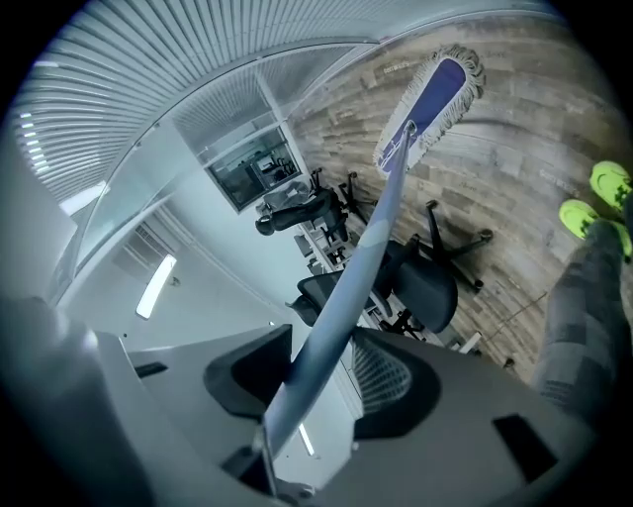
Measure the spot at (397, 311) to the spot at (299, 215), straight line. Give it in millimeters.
2729 mm
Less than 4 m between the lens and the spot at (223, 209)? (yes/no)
Yes
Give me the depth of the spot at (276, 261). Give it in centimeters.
427.3 cm
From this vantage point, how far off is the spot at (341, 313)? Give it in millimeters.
99 mm
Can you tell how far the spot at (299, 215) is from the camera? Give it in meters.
1.525 m
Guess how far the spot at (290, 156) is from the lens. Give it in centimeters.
326.8 cm
